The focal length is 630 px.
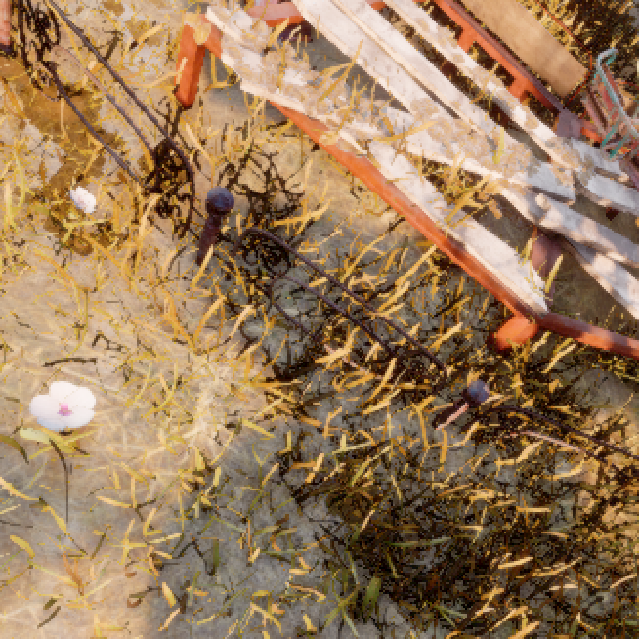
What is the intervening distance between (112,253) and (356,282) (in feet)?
5.25

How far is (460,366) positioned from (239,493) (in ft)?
6.97

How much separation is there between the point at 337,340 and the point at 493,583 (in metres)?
1.98

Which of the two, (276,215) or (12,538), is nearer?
(12,538)

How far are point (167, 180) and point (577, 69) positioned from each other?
12.7 feet

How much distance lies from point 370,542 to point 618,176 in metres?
4.47

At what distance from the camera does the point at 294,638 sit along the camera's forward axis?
3.20 meters

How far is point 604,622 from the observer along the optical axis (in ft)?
11.9

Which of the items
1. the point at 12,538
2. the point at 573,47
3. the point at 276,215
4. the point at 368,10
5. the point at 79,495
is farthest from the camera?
the point at 573,47

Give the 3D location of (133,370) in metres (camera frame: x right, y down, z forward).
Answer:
(-1.07, 0.34, 3.97)

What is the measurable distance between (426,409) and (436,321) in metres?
0.91

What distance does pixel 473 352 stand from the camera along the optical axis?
16.4 ft

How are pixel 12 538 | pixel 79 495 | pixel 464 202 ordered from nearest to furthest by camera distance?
pixel 12 538 → pixel 79 495 → pixel 464 202

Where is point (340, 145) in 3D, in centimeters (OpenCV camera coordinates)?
(20, -120, 480)

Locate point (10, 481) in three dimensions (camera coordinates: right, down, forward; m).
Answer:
(-1.53, 0.86, 3.40)

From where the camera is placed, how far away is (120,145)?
506 centimetres

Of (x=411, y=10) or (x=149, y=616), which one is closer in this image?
(x=149, y=616)

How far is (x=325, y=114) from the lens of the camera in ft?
15.6

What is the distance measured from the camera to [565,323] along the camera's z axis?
472cm

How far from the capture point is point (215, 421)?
3.88m

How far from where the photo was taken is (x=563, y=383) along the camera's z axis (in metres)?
4.71

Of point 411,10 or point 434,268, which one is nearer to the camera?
point 434,268

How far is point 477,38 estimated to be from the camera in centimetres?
632
